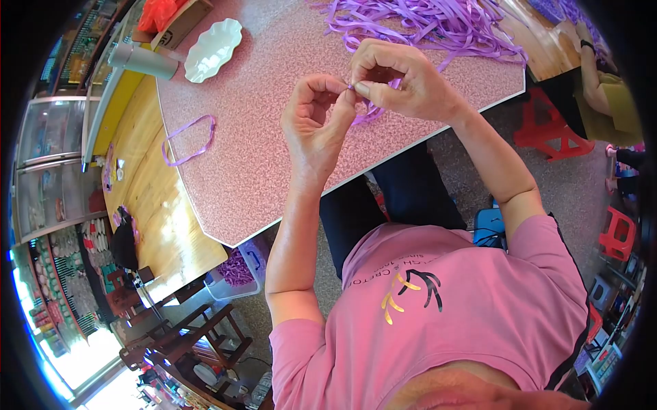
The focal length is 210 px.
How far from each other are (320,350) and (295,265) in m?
0.132

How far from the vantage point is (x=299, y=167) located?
0.222 m

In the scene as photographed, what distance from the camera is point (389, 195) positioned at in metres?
0.474

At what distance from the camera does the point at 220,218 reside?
0.420 m

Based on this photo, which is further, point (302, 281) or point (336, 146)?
point (302, 281)

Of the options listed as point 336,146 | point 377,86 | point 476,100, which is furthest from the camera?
point 476,100

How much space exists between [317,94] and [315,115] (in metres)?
0.026

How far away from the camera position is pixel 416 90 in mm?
164

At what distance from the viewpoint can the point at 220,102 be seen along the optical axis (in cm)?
36.8

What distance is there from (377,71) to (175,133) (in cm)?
51.2

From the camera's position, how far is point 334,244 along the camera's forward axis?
0.579m

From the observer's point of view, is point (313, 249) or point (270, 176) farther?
point (270, 176)

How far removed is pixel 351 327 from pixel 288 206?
16.7 cm

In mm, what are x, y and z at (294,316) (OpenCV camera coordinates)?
(-54, 151, 279)

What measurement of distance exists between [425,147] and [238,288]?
4.254 feet

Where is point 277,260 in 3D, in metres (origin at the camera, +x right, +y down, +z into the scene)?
(-0.082, 0.071, 0.306)

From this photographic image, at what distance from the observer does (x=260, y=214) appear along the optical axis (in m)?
0.394

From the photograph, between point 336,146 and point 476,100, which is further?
point 476,100

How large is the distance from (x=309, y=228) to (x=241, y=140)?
24.0 cm

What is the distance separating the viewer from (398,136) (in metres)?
0.314

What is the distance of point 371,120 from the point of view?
0.319m

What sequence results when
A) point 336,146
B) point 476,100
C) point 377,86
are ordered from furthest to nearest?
point 476,100 > point 336,146 > point 377,86

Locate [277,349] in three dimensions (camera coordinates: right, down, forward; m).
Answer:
(-0.073, 0.186, 0.237)
